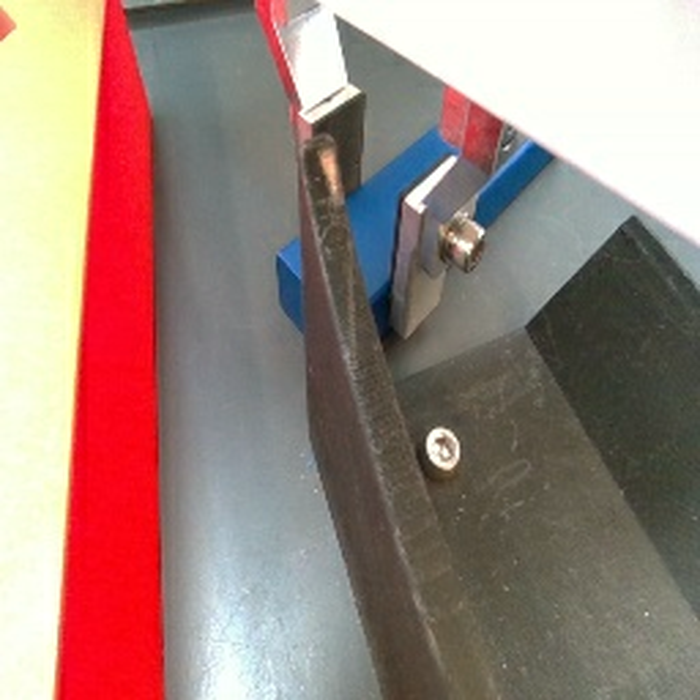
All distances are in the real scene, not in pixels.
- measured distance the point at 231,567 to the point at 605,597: 95 mm
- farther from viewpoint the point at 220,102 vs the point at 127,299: the point at 220,102
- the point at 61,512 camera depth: 67 mm
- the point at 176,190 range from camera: 177 mm
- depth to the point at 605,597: 106 mm
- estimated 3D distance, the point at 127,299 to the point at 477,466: 103 mm
